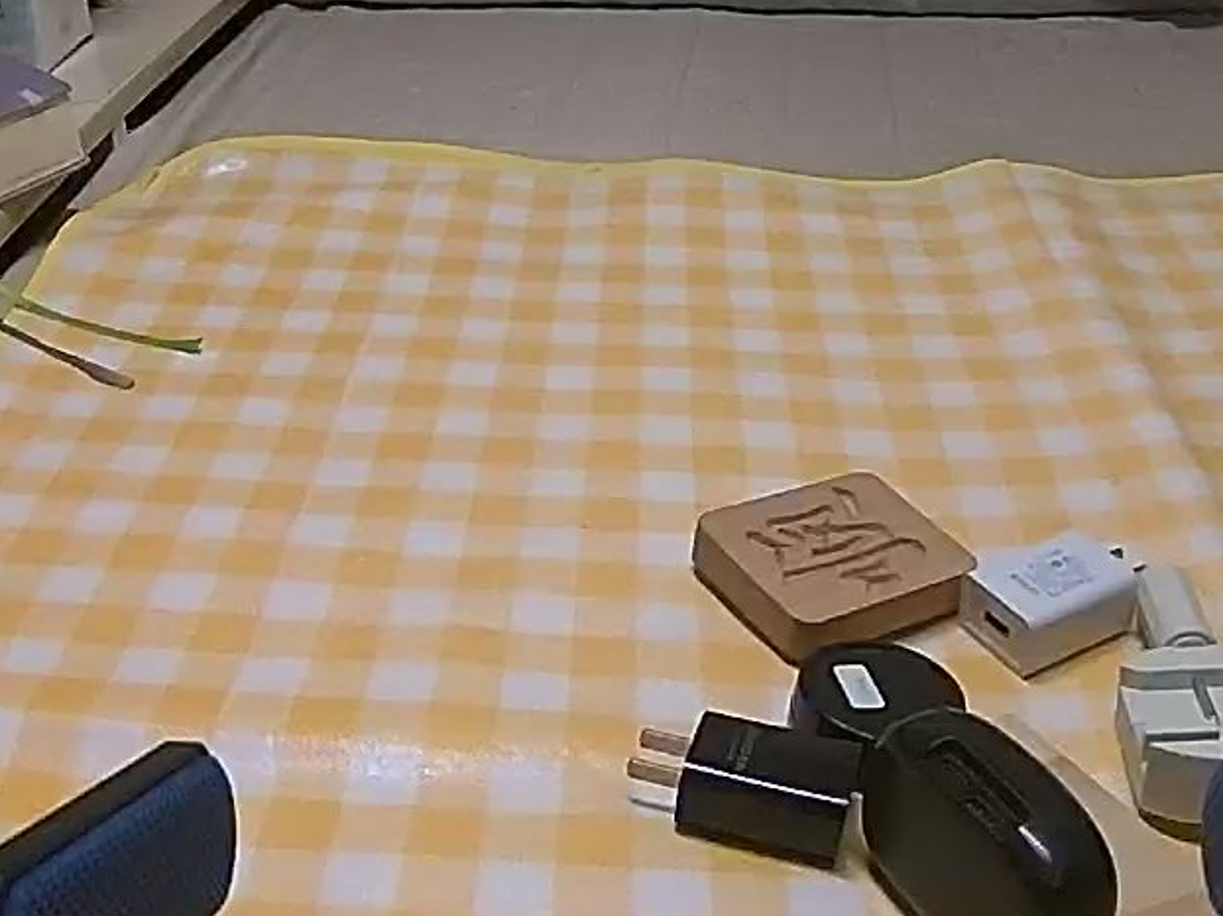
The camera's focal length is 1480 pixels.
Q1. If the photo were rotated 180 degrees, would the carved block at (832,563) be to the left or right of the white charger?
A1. right

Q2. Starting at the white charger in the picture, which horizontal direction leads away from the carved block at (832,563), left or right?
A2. right

